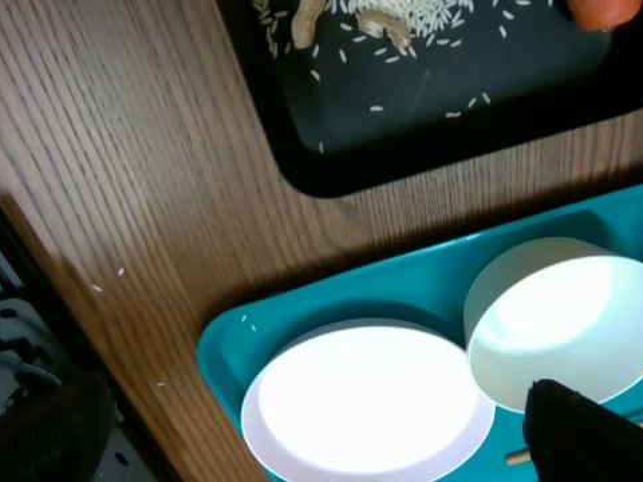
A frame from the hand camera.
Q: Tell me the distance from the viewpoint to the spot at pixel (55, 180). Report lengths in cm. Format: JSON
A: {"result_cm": 24.8}
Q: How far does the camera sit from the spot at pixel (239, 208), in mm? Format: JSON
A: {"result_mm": 260}
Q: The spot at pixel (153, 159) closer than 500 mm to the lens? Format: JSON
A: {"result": true}
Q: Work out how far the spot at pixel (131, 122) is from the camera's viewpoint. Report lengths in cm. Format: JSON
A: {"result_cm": 23.4}
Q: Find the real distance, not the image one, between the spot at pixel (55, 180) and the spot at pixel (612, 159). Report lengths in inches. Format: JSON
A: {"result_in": 12.7}
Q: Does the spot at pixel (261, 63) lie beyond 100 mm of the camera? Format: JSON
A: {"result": true}
